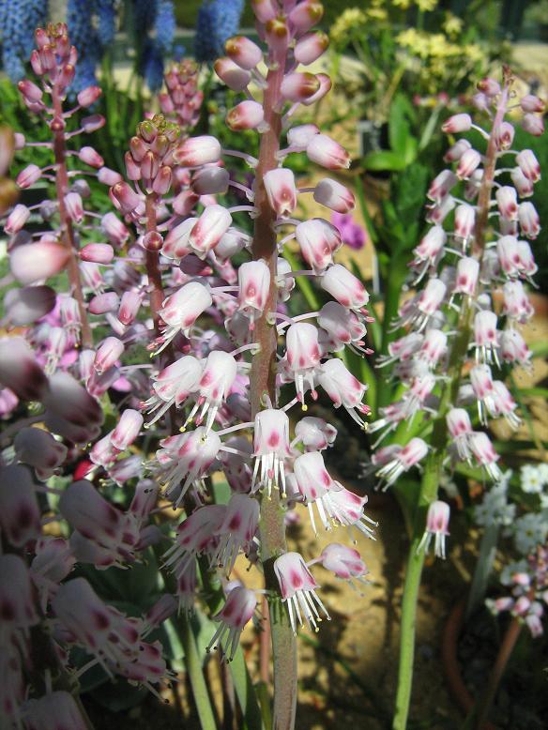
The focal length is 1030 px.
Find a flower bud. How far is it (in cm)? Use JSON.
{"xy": [38, 261], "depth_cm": 16.3}
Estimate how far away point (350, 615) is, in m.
0.362
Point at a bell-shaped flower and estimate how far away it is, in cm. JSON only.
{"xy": [270, 448], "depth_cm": 19.7}
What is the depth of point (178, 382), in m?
0.204
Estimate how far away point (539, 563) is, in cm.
28.8
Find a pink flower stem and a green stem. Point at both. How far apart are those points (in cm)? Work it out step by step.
Pink flower stem: pixel (68, 221), depth ≈ 25.2 cm
Green stem: pixel (482, 568), depth ≈ 32.3 cm
Gap across the image ≈ 15.2 cm
Depth gap = 32.3 - 25.2 = 7.1 cm
Total distance = √(gap across the image² + depth gap²) = √(15.2² + 7.1²) = 16.8 cm
